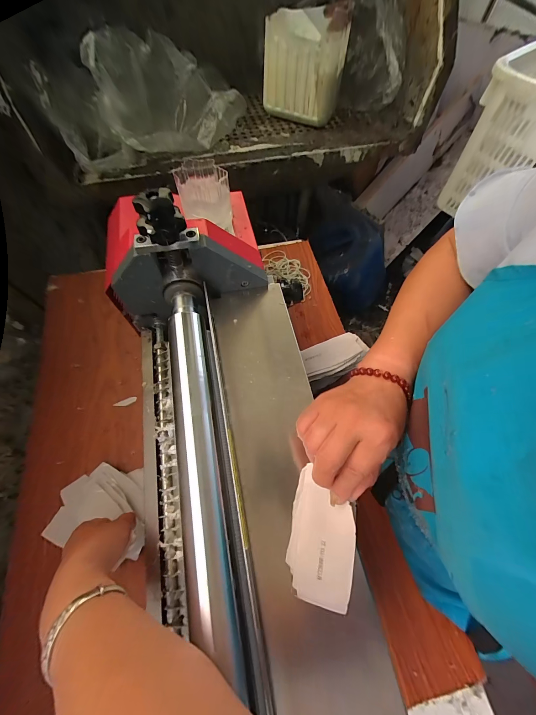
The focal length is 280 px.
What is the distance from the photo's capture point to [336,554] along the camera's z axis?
0.801 ft

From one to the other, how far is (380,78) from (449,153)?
0.883 meters

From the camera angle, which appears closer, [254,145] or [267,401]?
[267,401]

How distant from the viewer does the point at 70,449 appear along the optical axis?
47.0 cm

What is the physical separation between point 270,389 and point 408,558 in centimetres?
32.0

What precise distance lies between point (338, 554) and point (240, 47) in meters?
1.232

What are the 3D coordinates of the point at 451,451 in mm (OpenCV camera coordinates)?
(126, 65, 190)

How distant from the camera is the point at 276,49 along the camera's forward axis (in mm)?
661

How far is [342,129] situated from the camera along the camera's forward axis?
77.3 centimetres

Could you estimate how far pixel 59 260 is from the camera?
0.911 meters

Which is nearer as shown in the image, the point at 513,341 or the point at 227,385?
the point at 513,341

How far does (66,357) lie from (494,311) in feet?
2.173

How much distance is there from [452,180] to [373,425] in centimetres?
107.1

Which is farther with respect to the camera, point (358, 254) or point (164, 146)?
point (358, 254)

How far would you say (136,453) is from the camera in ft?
1.547

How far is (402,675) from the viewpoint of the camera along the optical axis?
1.175 feet

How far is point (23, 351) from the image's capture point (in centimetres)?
56.9

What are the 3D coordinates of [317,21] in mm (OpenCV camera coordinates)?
(120, -817, 671)

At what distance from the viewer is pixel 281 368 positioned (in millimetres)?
341

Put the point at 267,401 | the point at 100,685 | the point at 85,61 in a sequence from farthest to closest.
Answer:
the point at 85,61 → the point at 267,401 → the point at 100,685

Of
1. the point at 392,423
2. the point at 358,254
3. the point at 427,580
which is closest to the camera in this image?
the point at 392,423

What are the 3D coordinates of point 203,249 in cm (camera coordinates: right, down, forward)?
(-7.4, -12.3, 31.6)

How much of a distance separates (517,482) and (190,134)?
2.978ft
